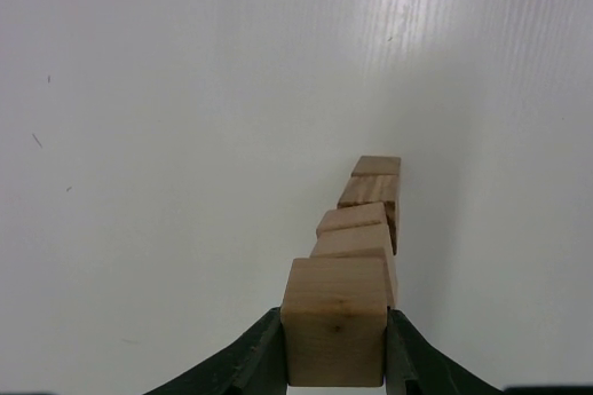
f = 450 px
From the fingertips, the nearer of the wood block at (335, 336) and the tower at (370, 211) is the wood block.
